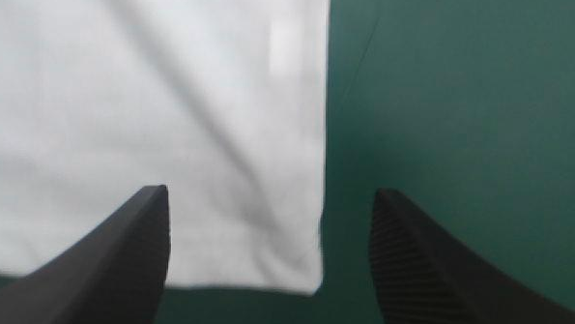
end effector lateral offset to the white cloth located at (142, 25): 5.3 centimeters to the left.
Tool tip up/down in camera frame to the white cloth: Up.
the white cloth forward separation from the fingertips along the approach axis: 9.4 centimeters.
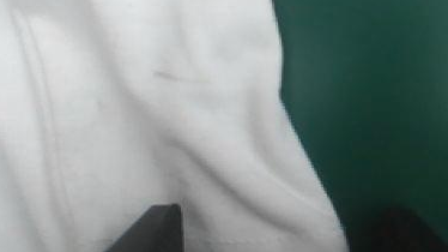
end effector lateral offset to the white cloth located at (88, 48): 3.8 centimeters to the left.
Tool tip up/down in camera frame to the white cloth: Up.
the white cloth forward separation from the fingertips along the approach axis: 1.0 centimeters.
